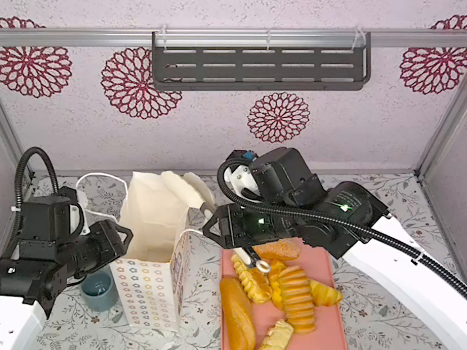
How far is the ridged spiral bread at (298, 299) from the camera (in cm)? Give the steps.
Real span ≈ 14.5 cm
Edges: (293, 265), (303, 333)
Span in the image = √((303 − 293)² + (333 − 265)²) = 69 px
Focal length ≈ 420 px
Distance from the camera = focal length × real span ÷ span in the image = 420 × 14.5 ÷ 69 = 88.3 cm
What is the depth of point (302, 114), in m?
1.143
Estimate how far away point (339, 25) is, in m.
0.948
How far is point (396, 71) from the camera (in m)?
1.043
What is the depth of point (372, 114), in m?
1.151
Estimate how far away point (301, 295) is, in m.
0.909
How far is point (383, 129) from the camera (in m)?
1.178
